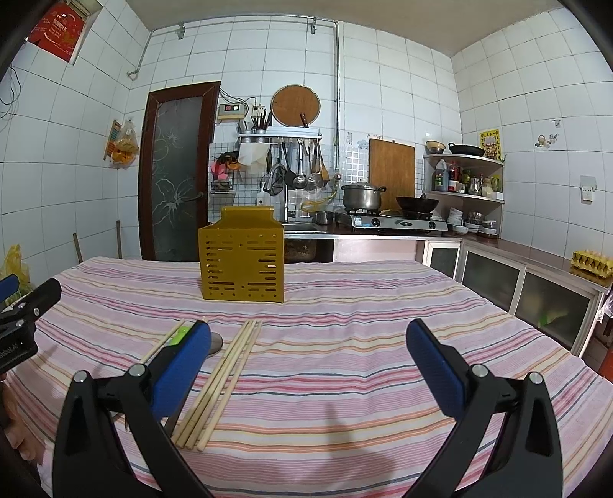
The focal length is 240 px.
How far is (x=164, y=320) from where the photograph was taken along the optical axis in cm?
30.9

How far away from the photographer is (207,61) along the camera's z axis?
1.32 m

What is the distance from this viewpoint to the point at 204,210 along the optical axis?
1627mm

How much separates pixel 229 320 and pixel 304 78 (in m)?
1.86

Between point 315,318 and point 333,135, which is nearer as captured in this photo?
point 315,318

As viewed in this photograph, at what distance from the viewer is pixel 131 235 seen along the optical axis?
156.0cm

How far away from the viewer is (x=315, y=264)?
1.962ft

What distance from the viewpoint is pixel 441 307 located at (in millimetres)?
362

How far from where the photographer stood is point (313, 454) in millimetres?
128

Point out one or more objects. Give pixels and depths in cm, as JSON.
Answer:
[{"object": "pot", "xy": [362, 197], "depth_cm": 135.3}]

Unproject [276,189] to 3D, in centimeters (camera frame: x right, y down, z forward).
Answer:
(-21.4, -42.8, 157.5)

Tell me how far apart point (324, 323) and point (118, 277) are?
1.627ft

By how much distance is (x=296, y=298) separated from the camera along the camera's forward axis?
419mm

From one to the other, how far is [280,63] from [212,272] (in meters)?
1.85

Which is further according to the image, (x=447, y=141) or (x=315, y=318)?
(x=447, y=141)

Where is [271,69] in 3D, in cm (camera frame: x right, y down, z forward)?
(-28.1, -143.2, 142.9)

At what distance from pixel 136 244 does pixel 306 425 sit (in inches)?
79.42

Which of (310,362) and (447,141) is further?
(447,141)
